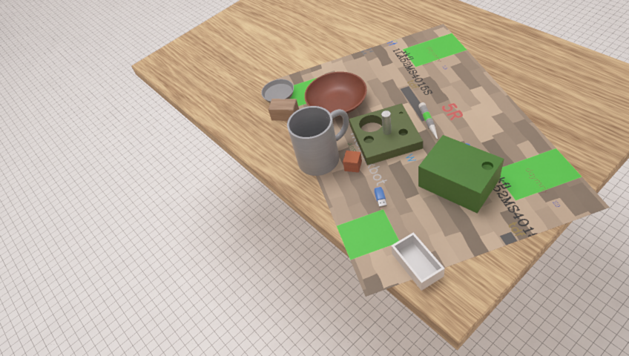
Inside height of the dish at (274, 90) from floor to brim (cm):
0.8 cm
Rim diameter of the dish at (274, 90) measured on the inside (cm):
6.4 cm
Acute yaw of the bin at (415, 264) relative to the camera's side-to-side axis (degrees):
61 deg
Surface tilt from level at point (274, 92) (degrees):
0 deg
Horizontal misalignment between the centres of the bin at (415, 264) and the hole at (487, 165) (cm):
17.4 cm
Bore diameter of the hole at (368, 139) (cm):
1.8 cm
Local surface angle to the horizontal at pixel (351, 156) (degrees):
0 deg
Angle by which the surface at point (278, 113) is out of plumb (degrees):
2 deg
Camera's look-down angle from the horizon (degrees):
50 deg
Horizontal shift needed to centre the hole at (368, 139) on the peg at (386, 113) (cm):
3.5 cm
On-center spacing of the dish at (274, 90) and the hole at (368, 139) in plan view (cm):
24.0 cm
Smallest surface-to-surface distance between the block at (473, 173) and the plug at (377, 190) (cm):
5.6 cm
